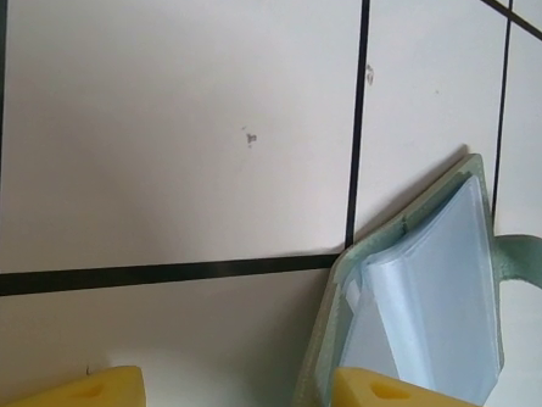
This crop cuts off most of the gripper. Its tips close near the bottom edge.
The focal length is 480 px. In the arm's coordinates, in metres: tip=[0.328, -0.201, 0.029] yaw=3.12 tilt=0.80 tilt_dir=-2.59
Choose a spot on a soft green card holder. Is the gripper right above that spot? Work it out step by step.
Soft green card holder: at (527, 258)
Going straight down, the gripper lands at: (180, 360)
Error right in the image ≈ 0.161 m
Error up in the image ≈ 0.008 m
Image right, in the arm's axes = (cos(yaw), sin(yaw)) = (cos(3.12), sin(3.12)) = (-1.000, 0.022)
Image up, in the arm's axes = (-sin(yaw), cos(yaw)) = (-0.022, -1.000)
Move = error right × image right + error up × image up = 0.161 × (-1.000, 0.022) + 0.008 × (-0.022, -1.000) = (-0.161, -0.004) m
Goal = tip + move = (0.328, -0.201) + (-0.161, -0.004) = (0.167, -0.205) m
Distance to move = √((-0.161)² + (-0.004)²) = 0.161 m
Lined up (within 0.02 m)? 0.161 ≥ 0.02, so no
